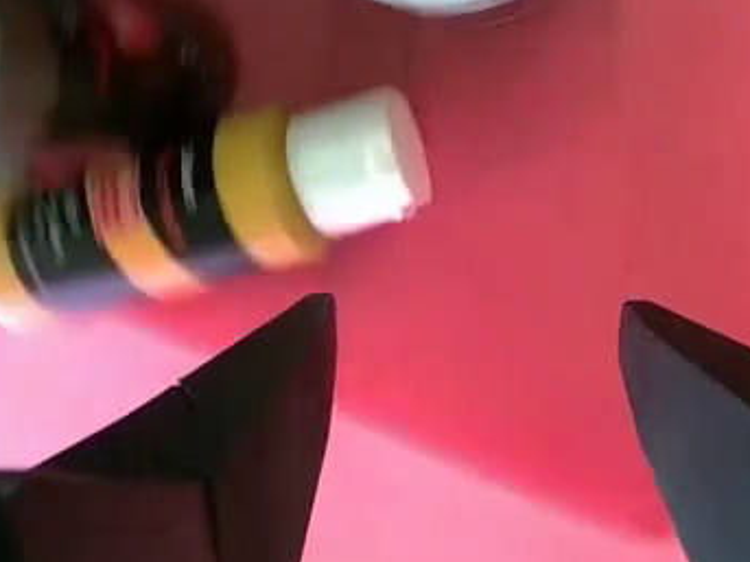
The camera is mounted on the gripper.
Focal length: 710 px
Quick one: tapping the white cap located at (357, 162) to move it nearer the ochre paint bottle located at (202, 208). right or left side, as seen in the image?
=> Right
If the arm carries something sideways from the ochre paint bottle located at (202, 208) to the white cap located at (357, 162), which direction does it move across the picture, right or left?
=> Right
